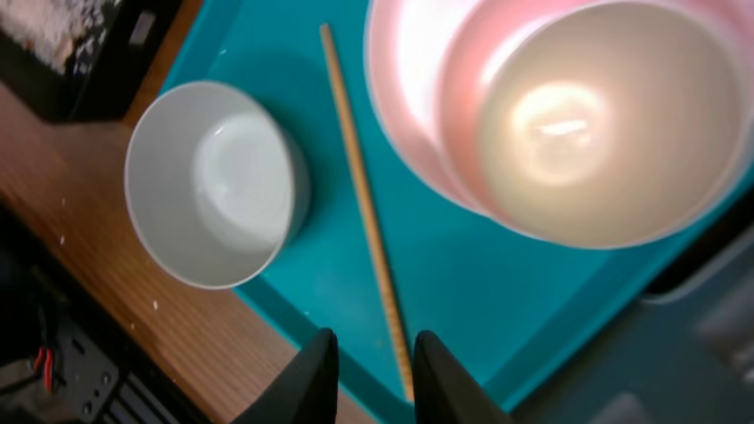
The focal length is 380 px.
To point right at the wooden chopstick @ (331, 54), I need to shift 27 millimeters to the left and 61 millimeters up.
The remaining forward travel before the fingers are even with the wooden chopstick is 183 millimeters.
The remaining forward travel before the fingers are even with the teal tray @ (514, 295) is 110 millimeters.
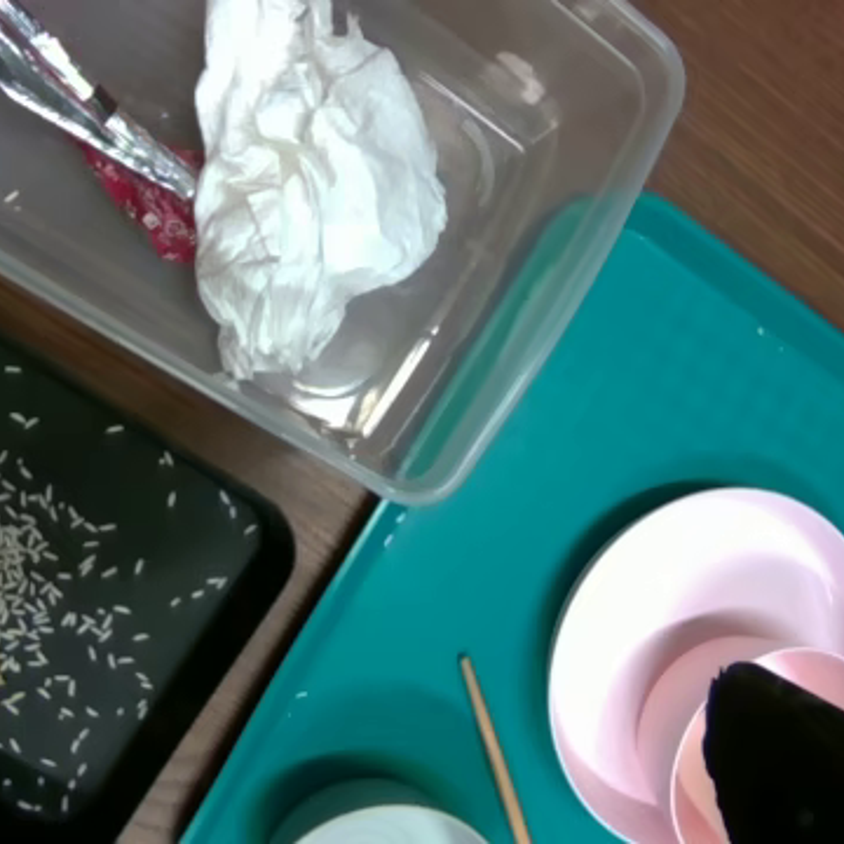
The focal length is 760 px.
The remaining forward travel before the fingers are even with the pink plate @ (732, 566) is 245 millimeters.
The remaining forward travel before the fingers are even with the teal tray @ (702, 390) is 284 millimeters.
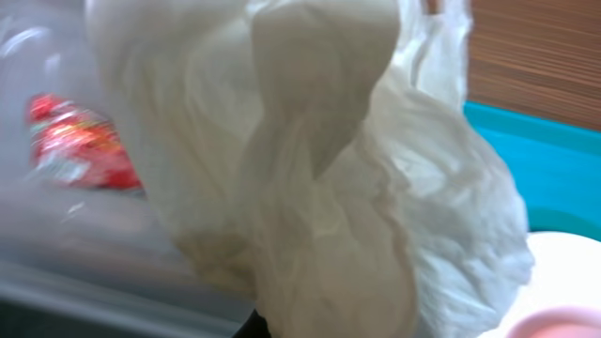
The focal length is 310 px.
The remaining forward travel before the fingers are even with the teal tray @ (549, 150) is 168 millimeters.
